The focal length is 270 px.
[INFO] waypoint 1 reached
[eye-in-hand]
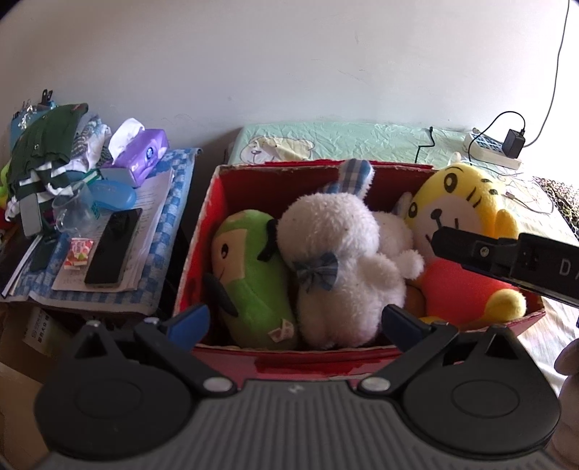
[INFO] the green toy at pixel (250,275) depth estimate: 7.7 inches.
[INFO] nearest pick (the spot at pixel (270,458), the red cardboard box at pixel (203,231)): The spot at pixel (270,458).
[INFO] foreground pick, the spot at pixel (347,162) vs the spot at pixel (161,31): The spot at pixel (347,162).
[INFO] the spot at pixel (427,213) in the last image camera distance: 9.2 inches.
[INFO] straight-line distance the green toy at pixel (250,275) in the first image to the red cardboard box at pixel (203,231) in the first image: 2.2 inches.
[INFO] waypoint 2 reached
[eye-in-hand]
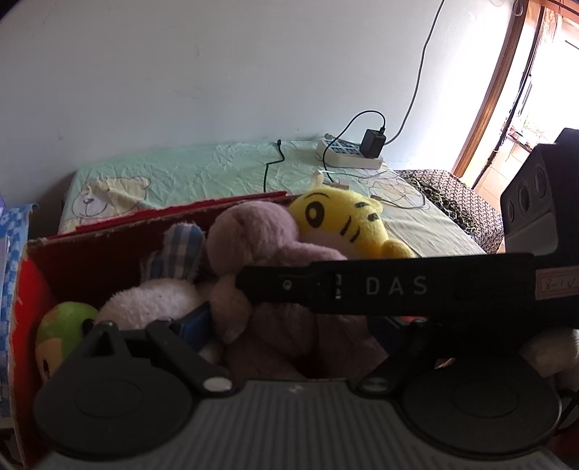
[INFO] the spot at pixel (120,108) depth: 15.5 inches.
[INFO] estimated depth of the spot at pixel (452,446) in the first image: 1.4 inches.
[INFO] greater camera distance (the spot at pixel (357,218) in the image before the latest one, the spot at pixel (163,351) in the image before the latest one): The spot at pixel (357,218) in the image before the latest one.
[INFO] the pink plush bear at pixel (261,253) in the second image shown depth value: 5.7 inches.
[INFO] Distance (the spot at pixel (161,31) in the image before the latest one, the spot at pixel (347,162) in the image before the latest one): 21.5 inches.
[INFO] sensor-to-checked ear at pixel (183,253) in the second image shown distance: 6.0 inches.
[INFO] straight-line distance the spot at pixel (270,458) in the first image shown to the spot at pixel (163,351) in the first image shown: 2.0 inches.
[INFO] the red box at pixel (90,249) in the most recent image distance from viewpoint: 6.3 inches.
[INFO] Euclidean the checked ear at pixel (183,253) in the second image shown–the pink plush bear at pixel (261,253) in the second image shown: 2.0 inches.
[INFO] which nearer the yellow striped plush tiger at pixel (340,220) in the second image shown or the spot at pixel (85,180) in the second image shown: The yellow striped plush tiger at pixel (340,220) in the second image shown.
